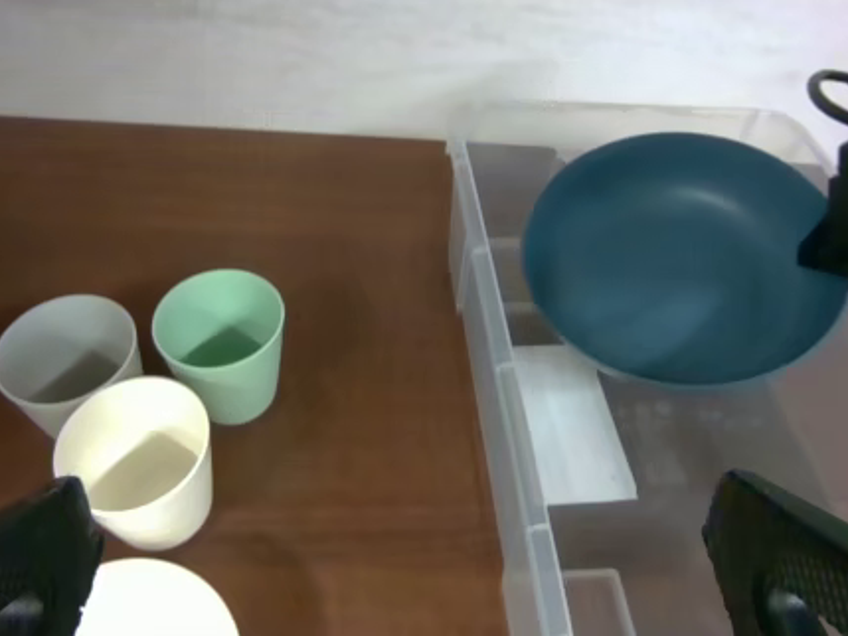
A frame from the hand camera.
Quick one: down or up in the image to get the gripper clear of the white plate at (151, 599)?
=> Up
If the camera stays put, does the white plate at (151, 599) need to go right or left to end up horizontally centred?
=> Right
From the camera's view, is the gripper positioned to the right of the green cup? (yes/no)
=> Yes
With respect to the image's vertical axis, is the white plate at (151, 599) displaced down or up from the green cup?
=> Down
